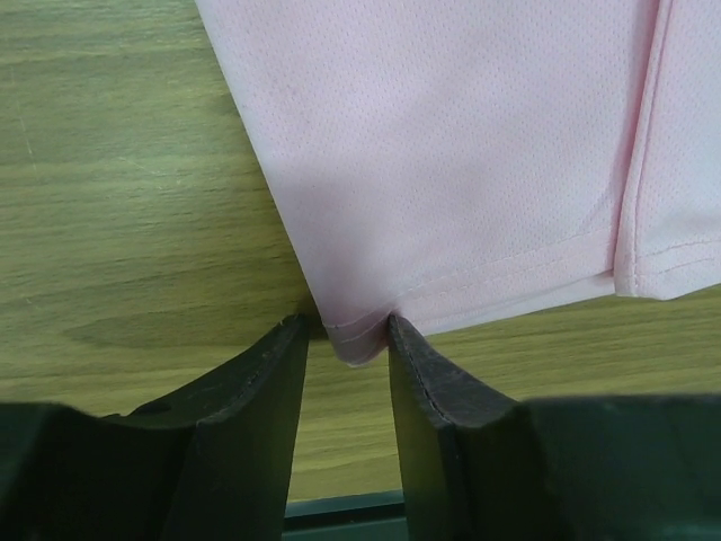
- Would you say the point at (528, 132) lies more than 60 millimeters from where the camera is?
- yes
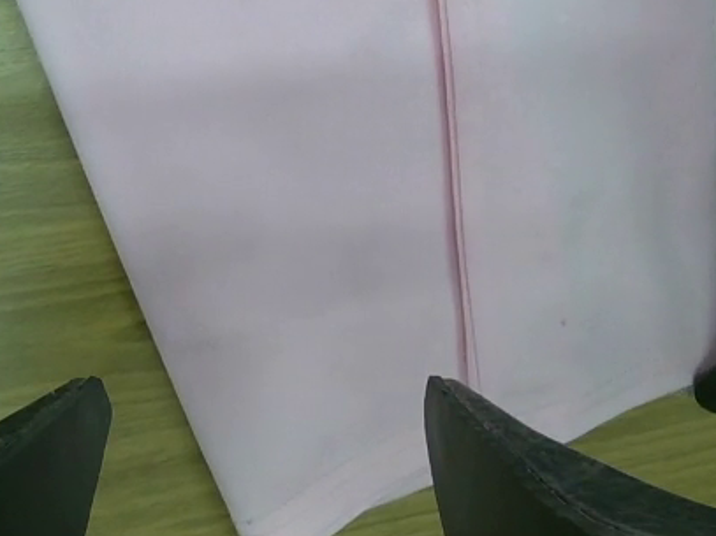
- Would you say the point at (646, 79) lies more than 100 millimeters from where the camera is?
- yes
